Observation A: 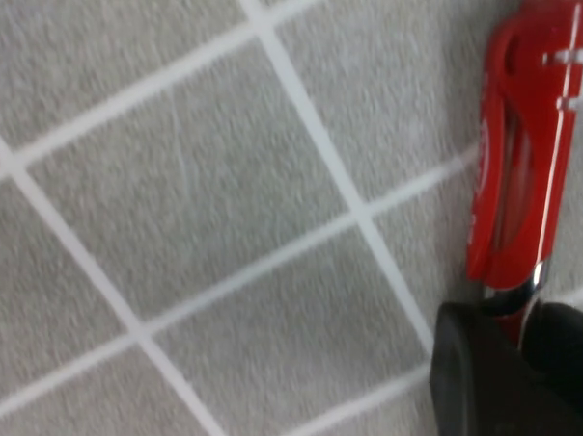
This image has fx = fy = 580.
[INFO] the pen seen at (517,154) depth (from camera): 9.7 cm.
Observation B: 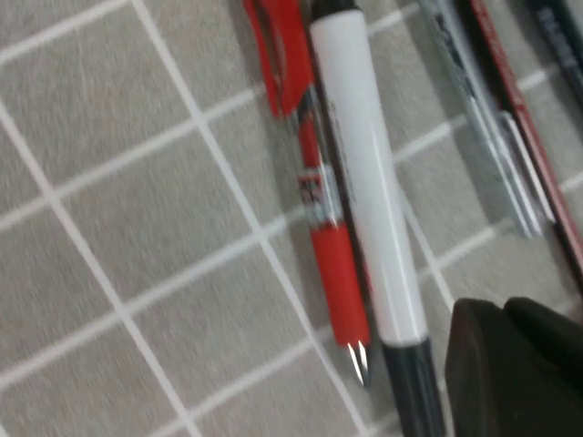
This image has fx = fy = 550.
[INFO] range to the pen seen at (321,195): 16.8 cm.
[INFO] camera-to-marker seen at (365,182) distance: 16.5 cm.
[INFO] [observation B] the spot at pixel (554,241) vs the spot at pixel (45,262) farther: The spot at pixel (554,241).
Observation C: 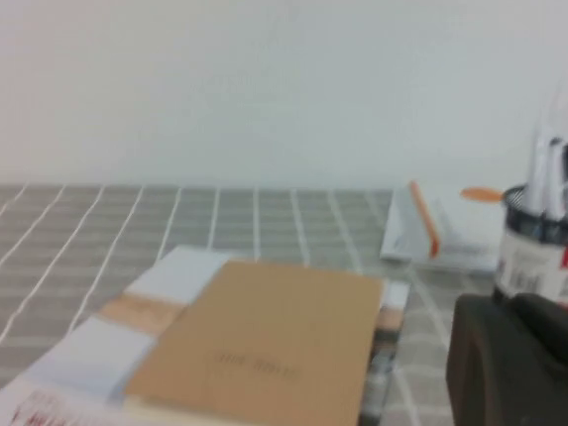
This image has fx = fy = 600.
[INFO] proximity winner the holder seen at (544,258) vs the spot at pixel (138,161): The holder seen at (544,258).
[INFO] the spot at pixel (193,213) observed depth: 69.0 cm.
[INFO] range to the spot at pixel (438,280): 54.2 cm.
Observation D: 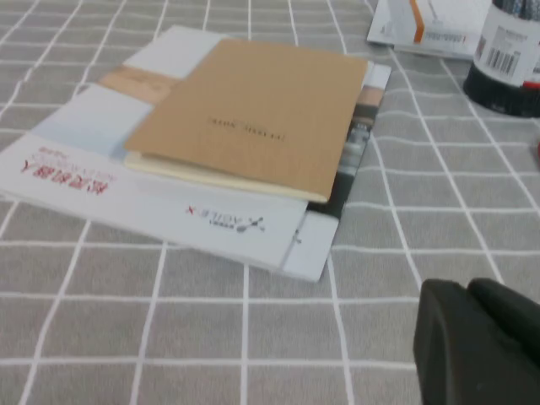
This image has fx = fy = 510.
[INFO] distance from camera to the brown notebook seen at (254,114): 38.2 cm.
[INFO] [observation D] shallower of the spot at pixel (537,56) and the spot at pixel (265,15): The spot at pixel (537,56).
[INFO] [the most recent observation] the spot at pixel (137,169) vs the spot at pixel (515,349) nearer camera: The spot at pixel (515,349).
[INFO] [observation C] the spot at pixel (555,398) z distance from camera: 6.9 cm.
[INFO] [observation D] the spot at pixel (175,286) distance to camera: 27.7 cm.
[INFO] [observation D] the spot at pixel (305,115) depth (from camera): 38.7 cm.
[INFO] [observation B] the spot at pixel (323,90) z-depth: 16.6 cm.
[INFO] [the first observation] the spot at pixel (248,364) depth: 11.5 cm.
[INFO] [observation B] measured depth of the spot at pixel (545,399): 6.8 cm.
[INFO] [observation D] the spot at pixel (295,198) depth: 32.7 cm.
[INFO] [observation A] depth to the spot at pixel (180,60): 9.5 cm.
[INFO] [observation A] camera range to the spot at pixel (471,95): 10.3 cm.
